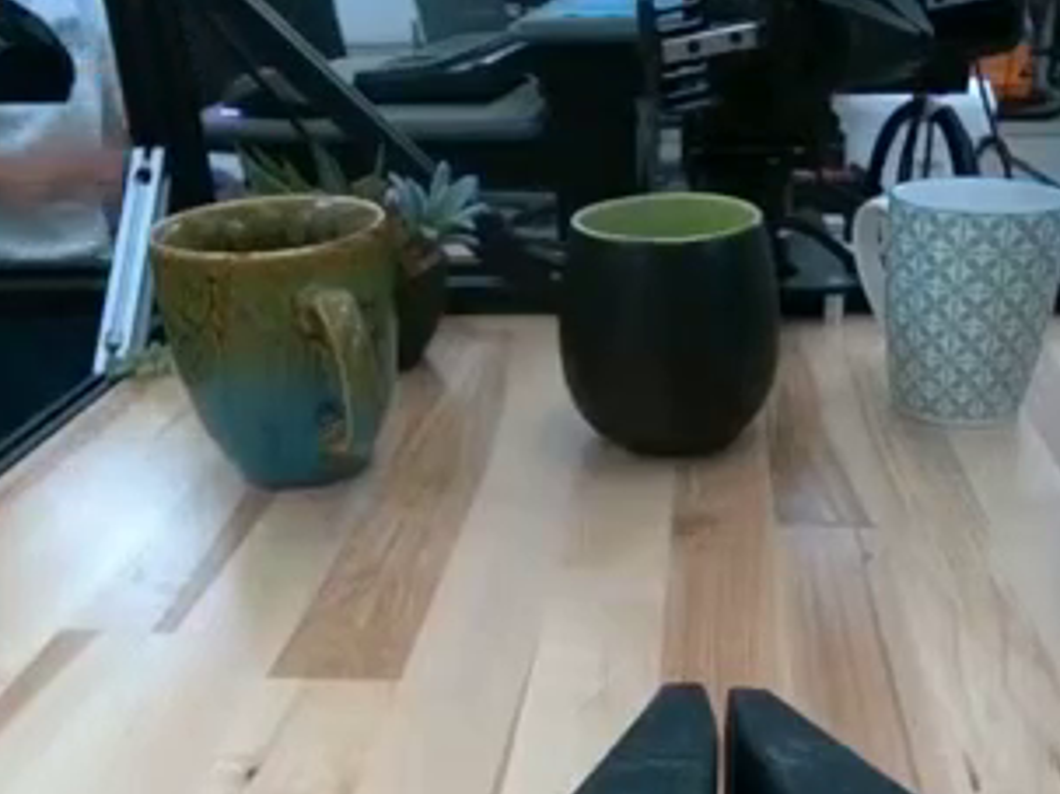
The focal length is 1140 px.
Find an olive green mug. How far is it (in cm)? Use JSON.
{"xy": [274, 267], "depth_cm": 46.5}
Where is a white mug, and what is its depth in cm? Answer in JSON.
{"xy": [960, 239], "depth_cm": 53.9}
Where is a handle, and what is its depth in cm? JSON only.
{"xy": [872, 222], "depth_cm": 60.1}
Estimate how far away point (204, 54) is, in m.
0.77
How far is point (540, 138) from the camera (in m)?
1.20
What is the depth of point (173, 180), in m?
0.76
